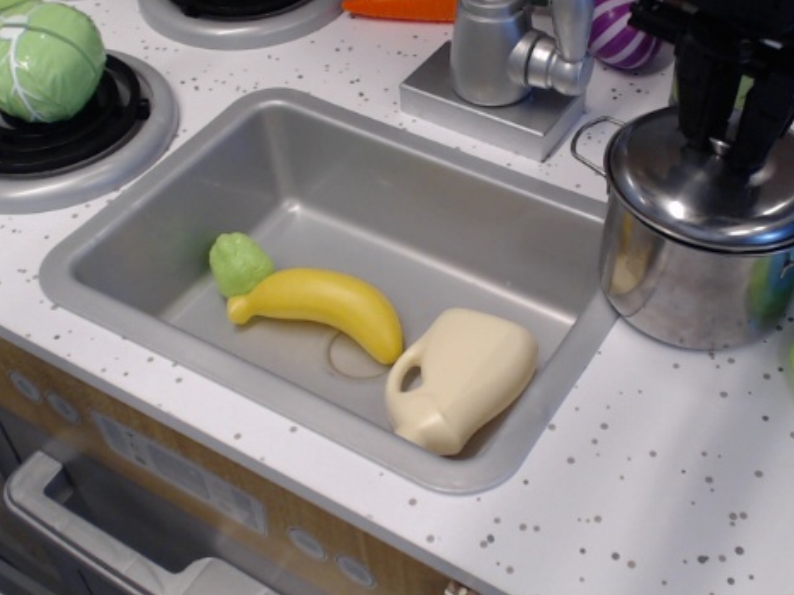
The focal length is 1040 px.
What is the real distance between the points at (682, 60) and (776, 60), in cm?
3.4
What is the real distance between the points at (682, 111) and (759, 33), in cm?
5.3
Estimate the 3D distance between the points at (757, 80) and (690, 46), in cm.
2.8
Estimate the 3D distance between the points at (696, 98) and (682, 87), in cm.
0.7
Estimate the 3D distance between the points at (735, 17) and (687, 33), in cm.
2.3
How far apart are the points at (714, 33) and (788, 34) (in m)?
0.031
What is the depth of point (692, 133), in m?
0.415
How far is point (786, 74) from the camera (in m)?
0.371
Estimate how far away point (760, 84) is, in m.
0.377
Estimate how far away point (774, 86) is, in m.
0.373
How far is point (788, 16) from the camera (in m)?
0.356
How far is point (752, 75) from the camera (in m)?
0.389
